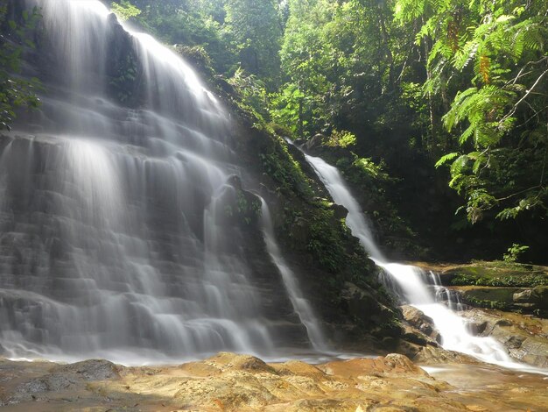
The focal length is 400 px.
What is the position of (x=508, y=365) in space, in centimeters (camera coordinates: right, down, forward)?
(539, 366, 926)

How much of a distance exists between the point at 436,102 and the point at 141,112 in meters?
15.0

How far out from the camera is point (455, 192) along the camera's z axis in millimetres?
19500

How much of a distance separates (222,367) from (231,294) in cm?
467

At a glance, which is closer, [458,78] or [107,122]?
[107,122]

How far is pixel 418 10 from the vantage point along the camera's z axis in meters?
3.75

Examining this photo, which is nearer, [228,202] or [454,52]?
[454,52]

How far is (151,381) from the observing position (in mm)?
4203

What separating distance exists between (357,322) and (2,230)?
8141mm

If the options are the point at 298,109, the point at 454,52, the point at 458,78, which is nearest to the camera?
the point at 454,52

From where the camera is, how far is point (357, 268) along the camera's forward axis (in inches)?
473

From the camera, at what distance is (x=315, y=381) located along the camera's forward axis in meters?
4.64

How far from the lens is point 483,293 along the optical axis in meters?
12.5

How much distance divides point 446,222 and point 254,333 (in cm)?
1408

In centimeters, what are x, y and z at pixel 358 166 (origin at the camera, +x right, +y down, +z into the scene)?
(437, -206, 2078)

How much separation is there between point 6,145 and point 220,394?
7722mm

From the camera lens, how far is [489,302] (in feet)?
40.1

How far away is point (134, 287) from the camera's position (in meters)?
8.41

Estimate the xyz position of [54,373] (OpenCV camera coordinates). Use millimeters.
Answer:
(-2246, 1717, 4117)

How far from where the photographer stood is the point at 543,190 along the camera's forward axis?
15.4 feet

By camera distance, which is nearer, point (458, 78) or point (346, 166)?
point (458, 78)

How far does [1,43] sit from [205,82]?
797 cm

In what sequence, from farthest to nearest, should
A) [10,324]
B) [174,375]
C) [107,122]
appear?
[107,122] → [10,324] → [174,375]
